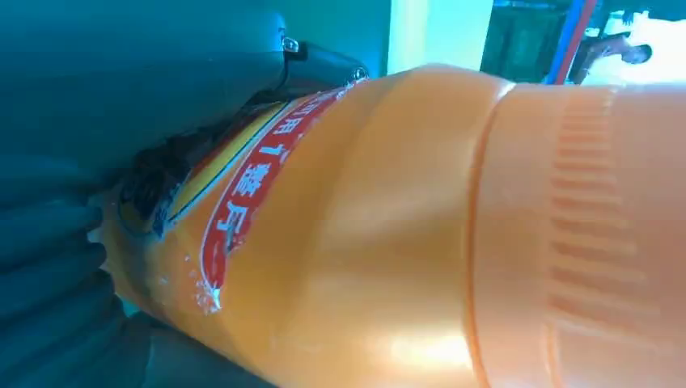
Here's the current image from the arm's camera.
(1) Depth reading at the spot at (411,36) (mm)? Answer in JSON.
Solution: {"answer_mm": 750}
